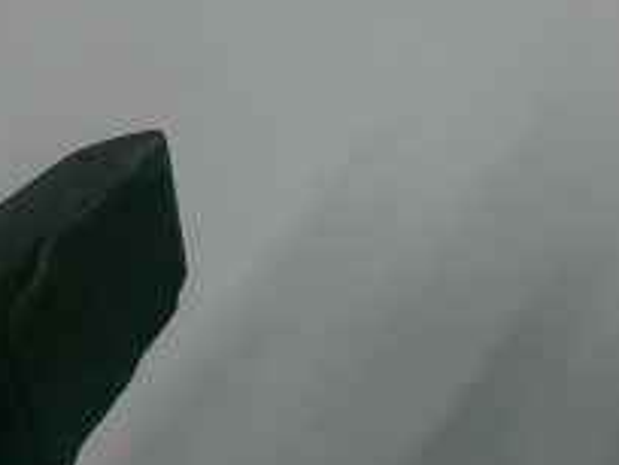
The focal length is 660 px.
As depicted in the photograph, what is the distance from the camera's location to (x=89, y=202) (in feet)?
0.257

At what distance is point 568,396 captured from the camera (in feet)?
0.406

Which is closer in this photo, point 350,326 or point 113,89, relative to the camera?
point 350,326

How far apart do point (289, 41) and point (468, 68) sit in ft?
0.192

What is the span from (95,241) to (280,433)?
0.082 metres

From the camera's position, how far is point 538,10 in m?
0.165

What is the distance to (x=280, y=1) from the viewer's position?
207 millimetres

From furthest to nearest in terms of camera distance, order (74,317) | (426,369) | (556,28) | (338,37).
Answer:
(338,37)
(556,28)
(426,369)
(74,317)

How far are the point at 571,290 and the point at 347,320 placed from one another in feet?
0.165

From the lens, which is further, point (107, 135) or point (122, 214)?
point (107, 135)

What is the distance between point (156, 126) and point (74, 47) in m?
0.058

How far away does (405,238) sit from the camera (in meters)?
0.153

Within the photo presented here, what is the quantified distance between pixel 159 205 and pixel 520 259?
81 mm

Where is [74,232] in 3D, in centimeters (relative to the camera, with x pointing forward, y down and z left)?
(7.5, 0.0, 2.4)

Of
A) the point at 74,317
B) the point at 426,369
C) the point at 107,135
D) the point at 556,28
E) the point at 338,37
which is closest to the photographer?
the point at 74,317

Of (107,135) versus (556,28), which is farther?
(107,135)

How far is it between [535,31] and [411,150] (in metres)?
0.046

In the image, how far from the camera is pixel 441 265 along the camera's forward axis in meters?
0.146

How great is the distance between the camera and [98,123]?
0.216 meters

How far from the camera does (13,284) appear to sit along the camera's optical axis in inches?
2.69

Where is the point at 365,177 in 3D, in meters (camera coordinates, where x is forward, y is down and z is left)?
(0.165, -0.014, -0.014)

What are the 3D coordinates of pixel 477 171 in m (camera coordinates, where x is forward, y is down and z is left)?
(0.152, -0.014, -0.040)

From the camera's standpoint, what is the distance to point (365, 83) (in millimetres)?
178
